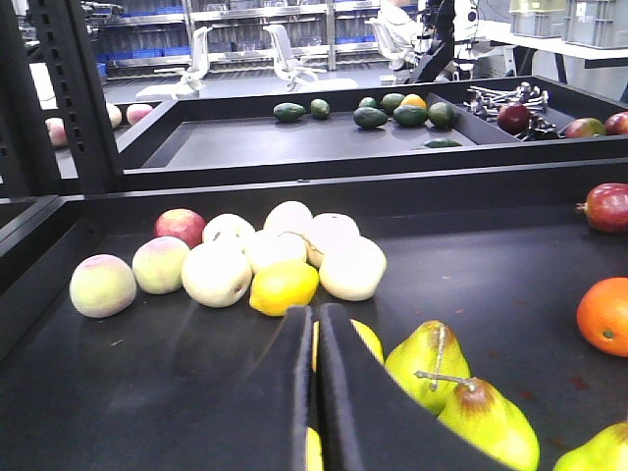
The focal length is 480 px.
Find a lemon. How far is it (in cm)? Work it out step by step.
Position in the image: (283, 285)
Edges: (249, 302), (317, 271)
Apparent span = √((317 − 249)² + (302 − 271)²) = 75 px
True span ≈ 9.1 cm
Depth = focal length × true span / apparent span = 480 × 9.1 / 75 = 58.2 cm
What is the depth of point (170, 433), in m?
0.45
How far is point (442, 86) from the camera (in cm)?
158.1
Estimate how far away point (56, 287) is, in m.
0.69
